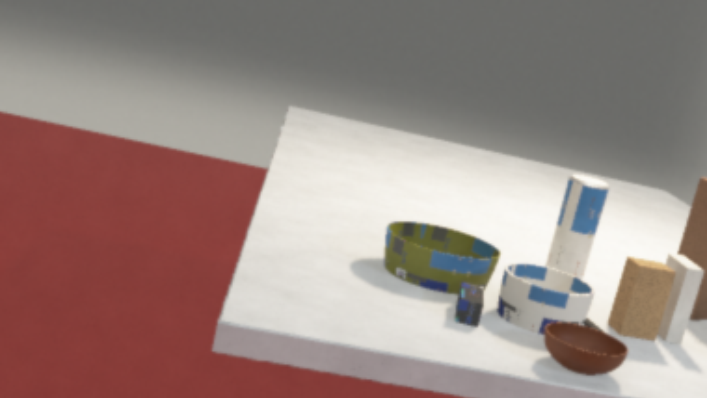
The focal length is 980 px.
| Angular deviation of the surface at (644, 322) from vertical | 0 deg |
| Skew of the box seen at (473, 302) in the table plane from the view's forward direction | 5 deg |
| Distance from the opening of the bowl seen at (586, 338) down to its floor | 1 in |
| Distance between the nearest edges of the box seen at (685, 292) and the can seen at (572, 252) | 5 in |
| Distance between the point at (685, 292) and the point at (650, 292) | 2 in |
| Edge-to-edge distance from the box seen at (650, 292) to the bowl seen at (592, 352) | 4 in |
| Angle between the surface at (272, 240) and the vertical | 90 deg |
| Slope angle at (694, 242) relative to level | 90 deg |
